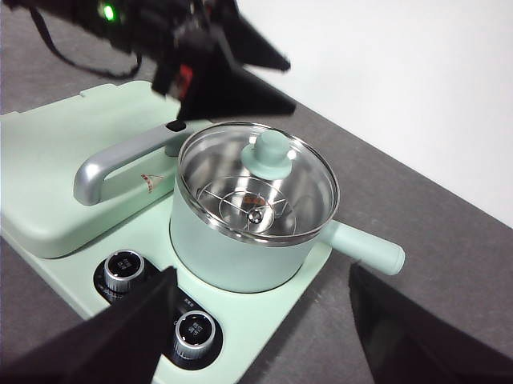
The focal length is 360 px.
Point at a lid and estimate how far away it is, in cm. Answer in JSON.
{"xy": [250, 199], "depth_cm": 39.6}
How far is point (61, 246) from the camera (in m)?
0.315
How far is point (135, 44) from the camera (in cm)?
25.2
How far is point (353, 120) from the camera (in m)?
0.717
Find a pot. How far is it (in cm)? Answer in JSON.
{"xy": [275, 179], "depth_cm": 32.1}
